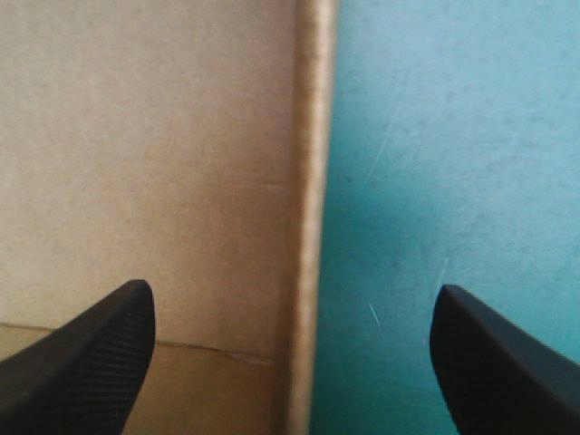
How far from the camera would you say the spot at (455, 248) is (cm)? roughly 16.9 centimeters
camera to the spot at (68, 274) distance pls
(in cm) roughly 18.2 centimeters
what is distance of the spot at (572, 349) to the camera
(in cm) roughly 17.2 centimeters
